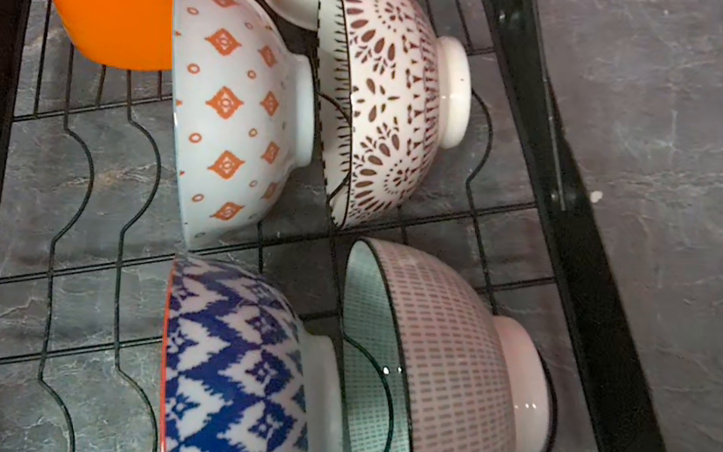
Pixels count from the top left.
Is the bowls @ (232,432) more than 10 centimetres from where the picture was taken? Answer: yes
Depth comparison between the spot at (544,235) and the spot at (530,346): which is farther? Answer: the spot at (544,235)
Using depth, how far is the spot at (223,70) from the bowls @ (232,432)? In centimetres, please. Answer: 11.9 centimetres
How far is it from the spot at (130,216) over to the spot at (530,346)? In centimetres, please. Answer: 22.3 centimetres
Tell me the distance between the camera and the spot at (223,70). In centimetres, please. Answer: 21.5 centimetres
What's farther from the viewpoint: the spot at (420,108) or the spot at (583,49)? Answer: the spot at (583,49)
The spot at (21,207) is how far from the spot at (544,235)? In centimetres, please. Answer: 28.4 centimetres
